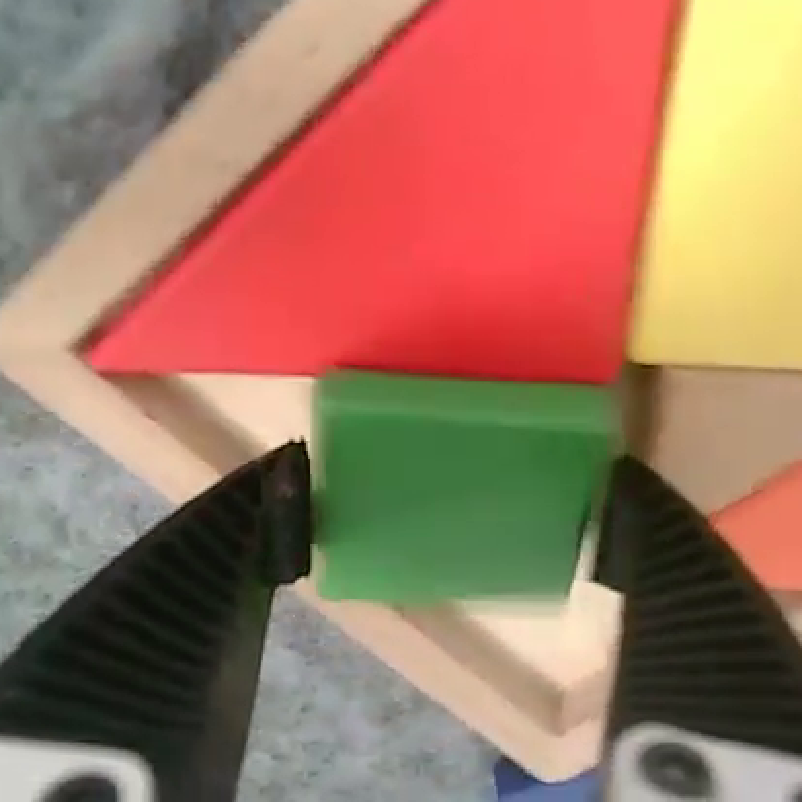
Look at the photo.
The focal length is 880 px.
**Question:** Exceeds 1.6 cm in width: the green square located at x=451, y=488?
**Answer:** Yes

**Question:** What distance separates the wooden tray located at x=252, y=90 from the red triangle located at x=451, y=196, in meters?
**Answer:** 0.027 m

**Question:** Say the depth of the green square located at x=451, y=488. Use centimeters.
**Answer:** 11.8 cm

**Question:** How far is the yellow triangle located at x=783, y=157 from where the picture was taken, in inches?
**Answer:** 4.1 in

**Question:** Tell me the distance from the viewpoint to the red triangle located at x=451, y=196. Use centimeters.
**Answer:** 10.7 cm

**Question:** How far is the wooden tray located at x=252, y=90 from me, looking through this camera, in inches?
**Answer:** 4.1 in

